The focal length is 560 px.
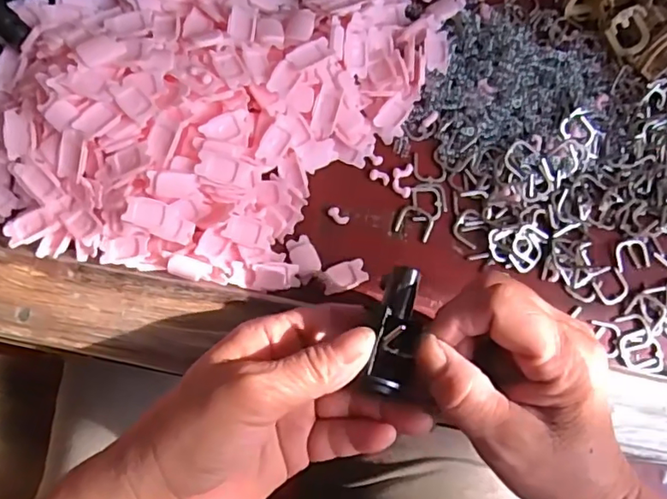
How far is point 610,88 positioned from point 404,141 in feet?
0.392

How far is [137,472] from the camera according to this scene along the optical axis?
201mm

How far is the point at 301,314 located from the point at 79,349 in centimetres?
10.8

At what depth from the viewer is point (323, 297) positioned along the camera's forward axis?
0.949 feet

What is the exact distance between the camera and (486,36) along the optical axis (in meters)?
0.317

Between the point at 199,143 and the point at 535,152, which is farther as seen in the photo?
the point at 535,152

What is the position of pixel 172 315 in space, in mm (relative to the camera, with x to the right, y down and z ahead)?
(-78, 32, 269)

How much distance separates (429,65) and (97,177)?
18.5cm

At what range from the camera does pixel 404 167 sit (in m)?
0.307

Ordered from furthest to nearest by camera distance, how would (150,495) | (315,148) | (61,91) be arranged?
(315,148) → (61,91) → (150,495)

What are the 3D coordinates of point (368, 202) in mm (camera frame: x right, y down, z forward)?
(19, -25, 304)

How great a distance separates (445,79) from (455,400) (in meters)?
0.183

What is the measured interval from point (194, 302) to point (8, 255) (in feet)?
0.303

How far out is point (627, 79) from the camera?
12.32 inches

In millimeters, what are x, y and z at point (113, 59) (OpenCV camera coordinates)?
(-106, -91, 268)

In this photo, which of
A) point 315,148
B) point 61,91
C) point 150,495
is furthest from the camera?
point 315,148

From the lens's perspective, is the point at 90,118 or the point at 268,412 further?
the point at 90,118

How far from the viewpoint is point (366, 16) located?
0.304m

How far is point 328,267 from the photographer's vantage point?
0.295 meters

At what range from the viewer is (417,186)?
0.307 m

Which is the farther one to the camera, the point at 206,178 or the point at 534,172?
the point at 534,172

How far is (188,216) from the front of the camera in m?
0.277

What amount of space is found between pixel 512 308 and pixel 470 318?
16 millimetres
